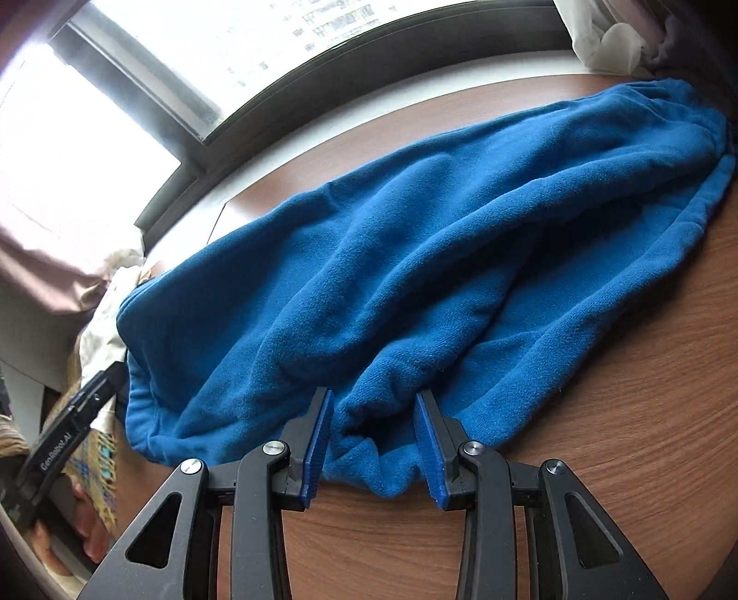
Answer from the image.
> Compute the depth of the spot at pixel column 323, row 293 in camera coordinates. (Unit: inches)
4.9 in.
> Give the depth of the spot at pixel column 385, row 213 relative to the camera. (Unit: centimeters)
The camera is 13.8 cm from the spot at pixel column 385, row 213.
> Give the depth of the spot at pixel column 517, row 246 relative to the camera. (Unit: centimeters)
The spot at pixel column 517, row 246 sits about 11.6 cm away.
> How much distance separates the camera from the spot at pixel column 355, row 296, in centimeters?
It's roughly 12.9 cm from the lens.
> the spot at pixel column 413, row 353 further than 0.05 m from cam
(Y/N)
Y
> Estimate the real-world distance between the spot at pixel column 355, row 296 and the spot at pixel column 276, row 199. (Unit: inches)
10.5 in
